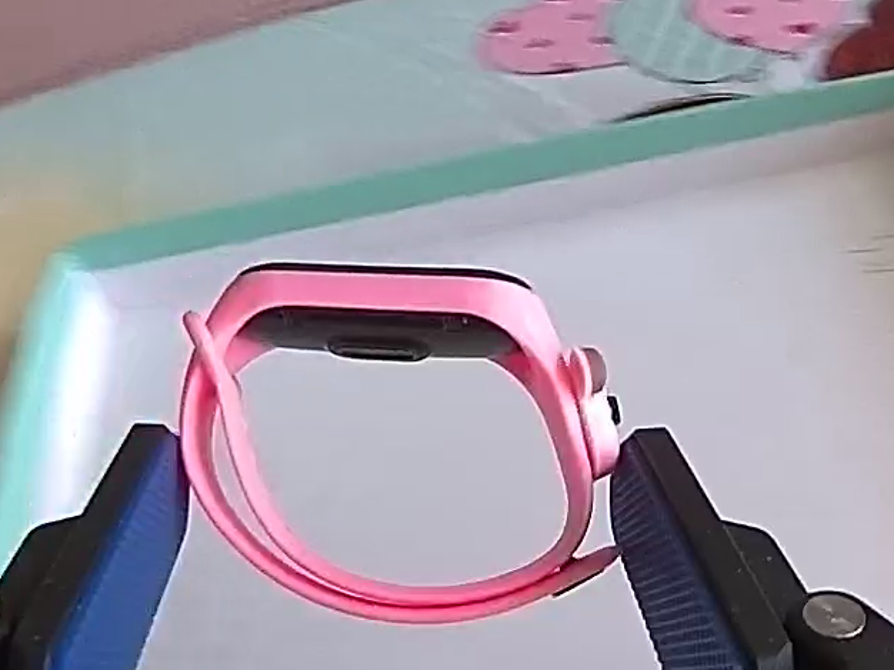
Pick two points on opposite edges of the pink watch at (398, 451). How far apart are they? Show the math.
True size ≈ 4.9 cm
Edge pixels: (393, 620), (404, 269)
Size in pixels = sqrt((404 - 393)^2 + (620 - 269)^2) = 351 px
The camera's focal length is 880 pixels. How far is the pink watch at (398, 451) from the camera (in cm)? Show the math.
Distance = focal length * true size / size in pixels = 880 * 4.9 / 351 = 12.3 cm
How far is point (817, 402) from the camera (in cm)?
19.8
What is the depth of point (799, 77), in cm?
26.9
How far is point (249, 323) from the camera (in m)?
0.120
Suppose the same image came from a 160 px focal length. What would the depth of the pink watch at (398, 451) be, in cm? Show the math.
Distance = focal length * true size / size in pixels = 160 * 4.9 / 351 = 2.2 cm
